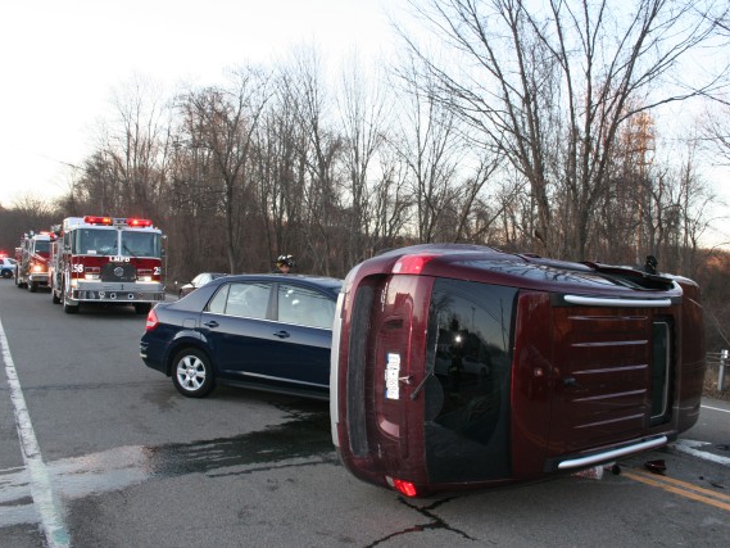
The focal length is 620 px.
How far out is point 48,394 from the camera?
7603mm

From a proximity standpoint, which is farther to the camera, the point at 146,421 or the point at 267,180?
the point at 267,180

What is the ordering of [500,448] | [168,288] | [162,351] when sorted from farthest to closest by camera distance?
[168,288]
[162,351]
[500,448]

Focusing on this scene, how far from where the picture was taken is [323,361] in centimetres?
673

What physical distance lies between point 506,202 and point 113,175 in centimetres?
4194

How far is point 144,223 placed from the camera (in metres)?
17.3

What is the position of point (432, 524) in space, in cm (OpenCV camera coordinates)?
(44, 162, 402)

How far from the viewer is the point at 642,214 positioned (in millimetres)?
29285

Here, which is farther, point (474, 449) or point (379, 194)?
point (379, 194)

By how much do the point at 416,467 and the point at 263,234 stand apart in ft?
128

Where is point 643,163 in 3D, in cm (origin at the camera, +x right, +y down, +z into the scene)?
(873, -346, 1940)

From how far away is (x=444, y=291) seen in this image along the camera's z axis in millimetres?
3768

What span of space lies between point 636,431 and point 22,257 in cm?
3471

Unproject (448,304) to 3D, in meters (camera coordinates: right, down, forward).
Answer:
(0.50, 0.19, 3.76)

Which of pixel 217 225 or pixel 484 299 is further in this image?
pixel 217 225

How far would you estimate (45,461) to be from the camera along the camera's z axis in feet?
16.8

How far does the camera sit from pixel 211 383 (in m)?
7.47

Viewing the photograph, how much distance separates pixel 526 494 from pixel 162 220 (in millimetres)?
43645

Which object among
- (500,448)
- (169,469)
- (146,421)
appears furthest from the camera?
(146,421)

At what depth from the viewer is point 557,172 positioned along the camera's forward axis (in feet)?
45.5

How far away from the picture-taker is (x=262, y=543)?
3731mm

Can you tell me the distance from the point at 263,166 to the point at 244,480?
32043 mm

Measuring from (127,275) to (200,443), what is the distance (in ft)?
40.0
